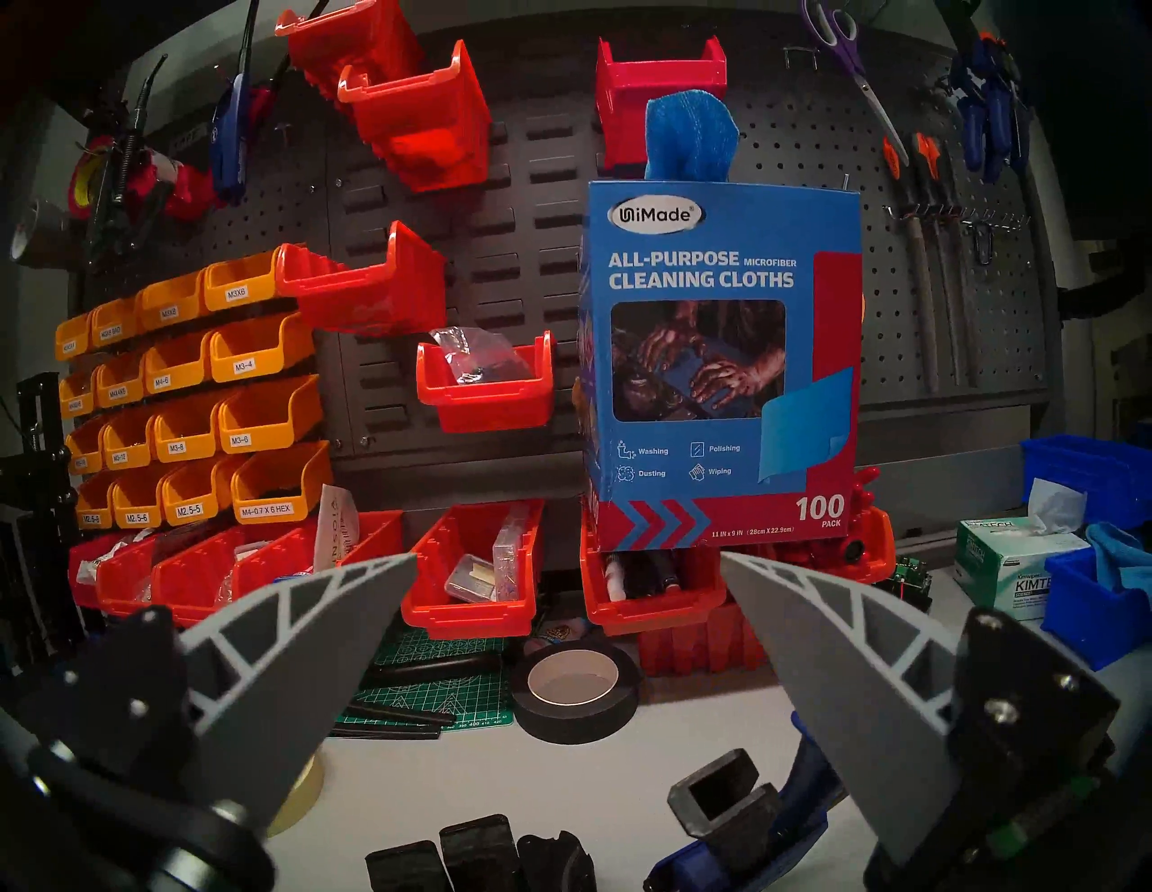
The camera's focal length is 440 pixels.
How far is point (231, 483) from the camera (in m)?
0.43
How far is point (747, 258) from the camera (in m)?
0.26
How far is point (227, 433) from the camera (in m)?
0.42
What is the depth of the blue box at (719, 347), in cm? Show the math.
Actual size ≈ 23.3 cm
Edge pixels: (713, 545), (724, 183)
Apparent size = √((724 - 713)² + (545 - 183)²) = 362 px
Distance = focal length × actual size / apparent size = 440 × 23.3 / 362 = 28.3 cm
